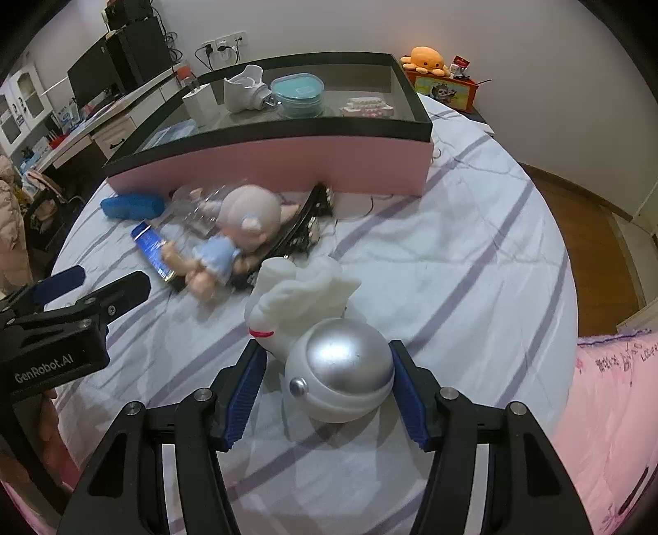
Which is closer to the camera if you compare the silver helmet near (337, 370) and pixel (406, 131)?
silver helmet near (337, 370)
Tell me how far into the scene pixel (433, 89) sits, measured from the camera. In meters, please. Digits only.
0.776
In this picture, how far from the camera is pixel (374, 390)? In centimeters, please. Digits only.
8.5
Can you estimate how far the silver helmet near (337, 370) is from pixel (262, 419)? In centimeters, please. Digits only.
5.5
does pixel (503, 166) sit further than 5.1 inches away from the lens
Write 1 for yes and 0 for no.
1
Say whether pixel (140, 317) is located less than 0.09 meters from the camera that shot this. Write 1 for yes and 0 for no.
0
